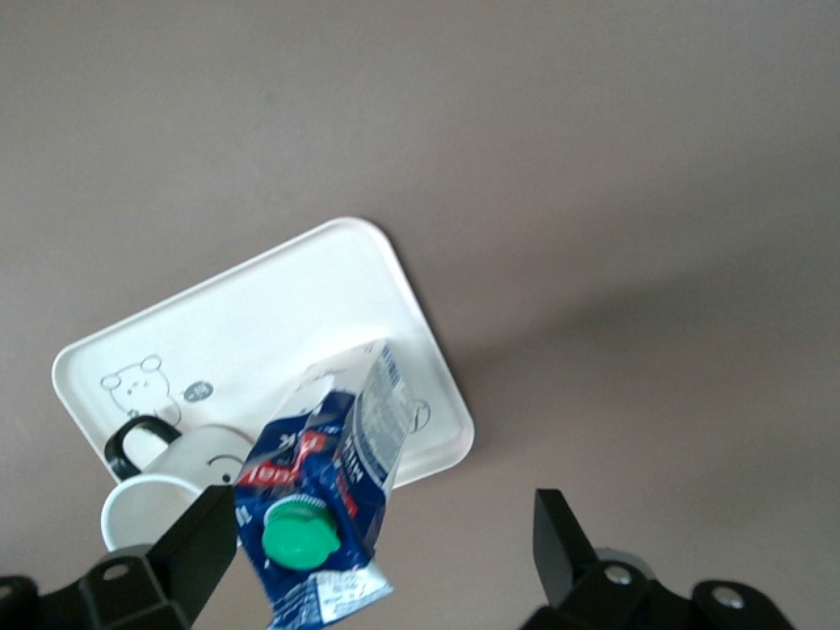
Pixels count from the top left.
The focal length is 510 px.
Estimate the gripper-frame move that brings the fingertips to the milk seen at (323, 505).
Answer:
3.4cm left, 3.3cm down and 6.2cm forward
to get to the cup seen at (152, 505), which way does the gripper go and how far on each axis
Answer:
20.6cm left, 12.1cm down and 23.3cm forward
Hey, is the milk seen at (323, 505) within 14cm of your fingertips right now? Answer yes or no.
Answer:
yes
